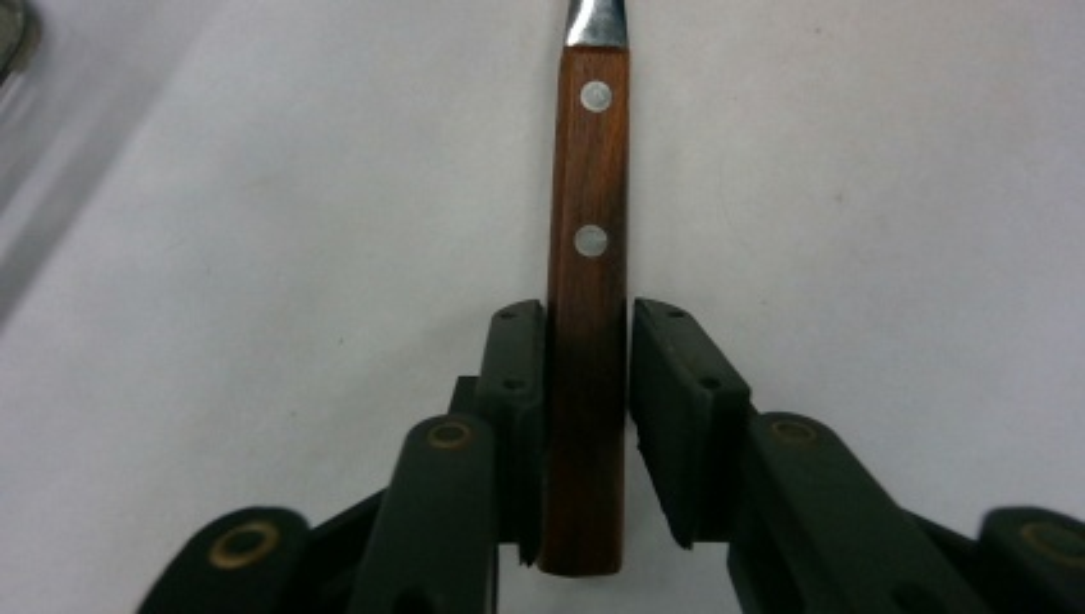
Please estimate the real-world length of the wooden handle at (x=584, y=313), taking its longest visible dimension. -> 8.6cm
Planning a pinch grasp on the wooden handle at (x=584, y=313): how wide is it? -> 1.3cm
